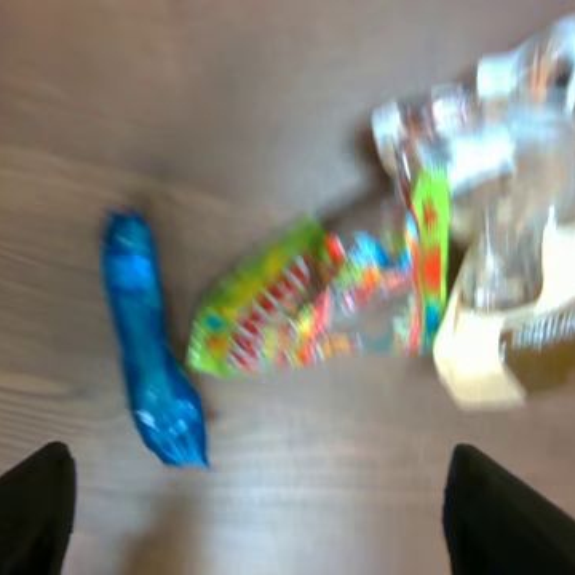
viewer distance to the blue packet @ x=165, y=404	34.8 cm
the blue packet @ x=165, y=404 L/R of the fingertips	left
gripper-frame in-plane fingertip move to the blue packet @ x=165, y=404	left by 6.1 cm, down by 15.1 cm
